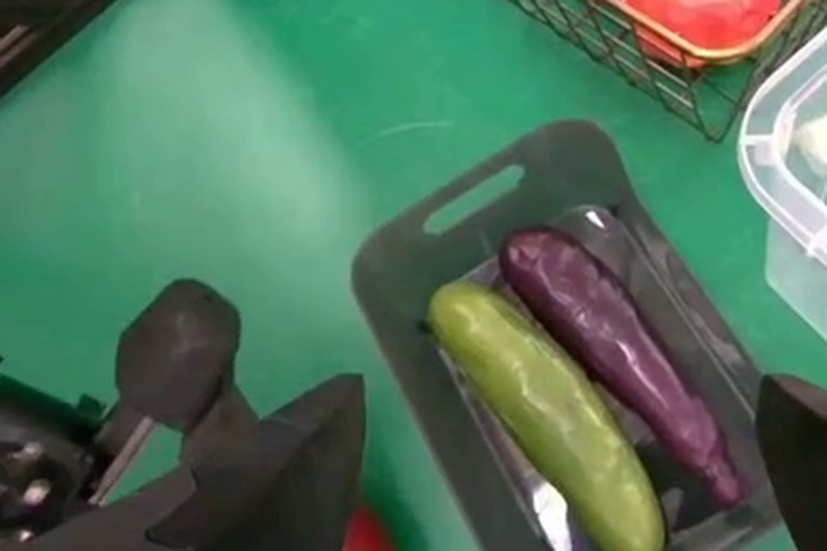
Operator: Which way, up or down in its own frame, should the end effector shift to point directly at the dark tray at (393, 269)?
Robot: down
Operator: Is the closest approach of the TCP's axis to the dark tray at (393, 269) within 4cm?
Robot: No.
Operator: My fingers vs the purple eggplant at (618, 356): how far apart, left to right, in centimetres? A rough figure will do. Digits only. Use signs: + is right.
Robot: 4
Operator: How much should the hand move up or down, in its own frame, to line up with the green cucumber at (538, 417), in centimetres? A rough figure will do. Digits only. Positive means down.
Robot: 11
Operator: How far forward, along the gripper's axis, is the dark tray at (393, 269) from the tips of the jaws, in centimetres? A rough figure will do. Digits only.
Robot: 23
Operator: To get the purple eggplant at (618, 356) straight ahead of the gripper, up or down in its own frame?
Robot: down
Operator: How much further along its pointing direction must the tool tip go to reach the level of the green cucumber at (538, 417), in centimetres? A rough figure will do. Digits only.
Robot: 19
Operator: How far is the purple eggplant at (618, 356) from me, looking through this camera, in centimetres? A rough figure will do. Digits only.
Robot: 33
